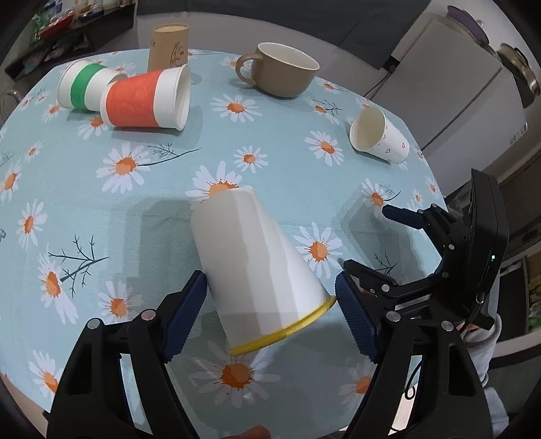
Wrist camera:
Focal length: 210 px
From where the picture was taken, the orange cup located at <146, 98> is about 0.139m away.
Out of the brown mug located at <284, 69> and the white paper cup located at <253, 267>, closest to the camera is the white paper cup.
Out of point <200, 134> and point <341, 322>, closest to the camera is point <341, 322>.
